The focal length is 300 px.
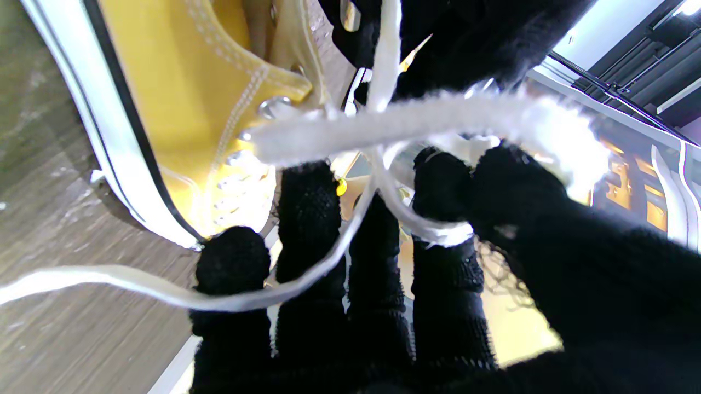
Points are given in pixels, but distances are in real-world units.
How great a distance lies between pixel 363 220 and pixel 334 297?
3.3 centimetres

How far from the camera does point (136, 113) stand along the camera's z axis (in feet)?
0.302

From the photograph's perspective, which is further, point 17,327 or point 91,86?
point 17,327

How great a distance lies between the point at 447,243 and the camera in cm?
10.1

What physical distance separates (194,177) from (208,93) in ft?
0.142

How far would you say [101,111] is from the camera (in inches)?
3.72

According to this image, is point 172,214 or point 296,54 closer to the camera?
point 296,54

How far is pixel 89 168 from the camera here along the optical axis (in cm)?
12.4

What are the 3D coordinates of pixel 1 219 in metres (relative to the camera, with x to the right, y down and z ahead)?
(-0.120, 0.006, 0.101)

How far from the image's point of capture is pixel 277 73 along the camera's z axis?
9.0 cm

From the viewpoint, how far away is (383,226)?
117mm

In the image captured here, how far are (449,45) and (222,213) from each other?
0.132m

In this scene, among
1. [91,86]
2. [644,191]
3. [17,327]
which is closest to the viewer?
[91,86]

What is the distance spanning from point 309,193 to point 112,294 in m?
0.179

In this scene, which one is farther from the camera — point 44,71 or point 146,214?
point 146,214

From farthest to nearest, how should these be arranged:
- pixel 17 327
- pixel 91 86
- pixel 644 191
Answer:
1. pixel 644 191
2. pixel 17 327
3. pixel 91 86

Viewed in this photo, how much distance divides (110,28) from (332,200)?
0.073 m

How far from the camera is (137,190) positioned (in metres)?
0.125

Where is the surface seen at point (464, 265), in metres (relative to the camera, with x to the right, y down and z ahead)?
(0.040, 0.022, 0.103)

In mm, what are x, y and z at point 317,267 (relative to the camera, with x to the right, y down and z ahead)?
(-10, 21, 95)

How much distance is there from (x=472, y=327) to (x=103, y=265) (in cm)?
18.8

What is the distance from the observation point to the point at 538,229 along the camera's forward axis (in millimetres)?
60

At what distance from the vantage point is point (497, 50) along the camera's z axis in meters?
0.107
